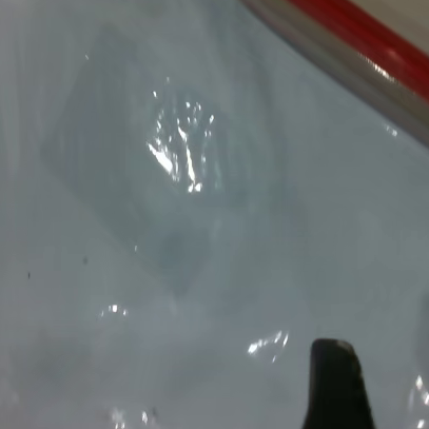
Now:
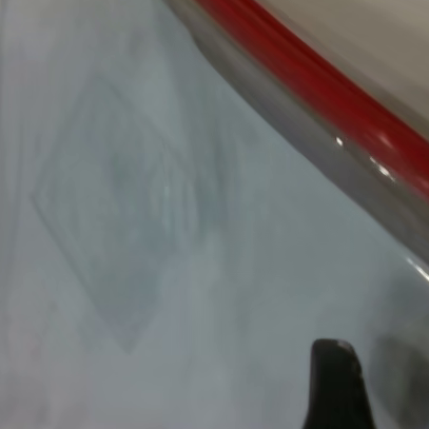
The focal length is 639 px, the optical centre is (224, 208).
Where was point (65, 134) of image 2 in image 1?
[78, 93]
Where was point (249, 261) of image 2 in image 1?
[306, 214]
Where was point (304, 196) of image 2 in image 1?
[360, 155]
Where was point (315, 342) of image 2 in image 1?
on the gripper
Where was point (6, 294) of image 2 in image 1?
[21, 253]
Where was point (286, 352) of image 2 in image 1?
[350, 291]
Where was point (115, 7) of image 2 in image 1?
out of view
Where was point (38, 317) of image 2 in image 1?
[65, 273]
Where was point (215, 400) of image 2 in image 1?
[279, 336]
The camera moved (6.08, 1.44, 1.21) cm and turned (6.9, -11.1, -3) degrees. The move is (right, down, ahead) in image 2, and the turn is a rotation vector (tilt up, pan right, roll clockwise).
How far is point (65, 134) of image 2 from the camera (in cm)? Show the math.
In image 1: (78, 93)
Lens distortion: small
With the camera's turn undone = (78, 93) rotated by (-6.9, 11.1, 3) degrees = (209, 169)
Parallax in x = 209 - 65 = 144 px
Pixels from centre = 209 - 224 = -15 px
Depth = (focal length * move right - pixels from centre * move ahead) / parallax = (639 * 6.08 - (-15) * 1.21) / 144 = (3885.12 - (-18.15)) / 144 = 3903.27 / 144 = 27.1 cm
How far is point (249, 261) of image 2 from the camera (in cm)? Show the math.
In image 1: (306, 214)
Lens distortion: small
With the camera's turn undone = (306, 214) rotated by (-6.9, 11.1, 3) degrees = (436, 302)
Parallax in x = 436 - 249 = 187 px
Pixels from centre = 436 - 224 = 212 px
Depth = (focal length * move right - pixels from centre * move ahead) / parallax = (639 * 6.08 - 212 * 1.21) / 187 = (3885.12 - 256.52) / 187 = 3628.6 / 187 = 19.4 cm
